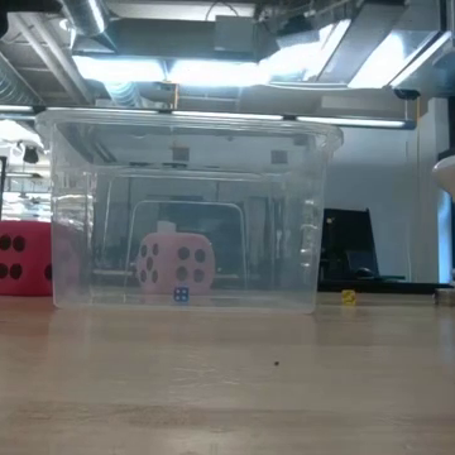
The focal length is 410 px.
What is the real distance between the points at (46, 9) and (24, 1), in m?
0.020
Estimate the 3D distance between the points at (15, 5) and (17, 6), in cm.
0.2
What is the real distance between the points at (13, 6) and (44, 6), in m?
0.030
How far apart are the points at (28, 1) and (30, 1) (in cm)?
0.2
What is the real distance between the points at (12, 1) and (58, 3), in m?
0.044
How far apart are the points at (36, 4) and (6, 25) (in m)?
0.100
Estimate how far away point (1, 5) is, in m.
0.410
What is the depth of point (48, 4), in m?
0.415
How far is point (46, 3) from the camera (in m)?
0.415
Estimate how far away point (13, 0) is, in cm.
40.6
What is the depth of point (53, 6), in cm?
41.6
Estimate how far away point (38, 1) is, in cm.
41.3
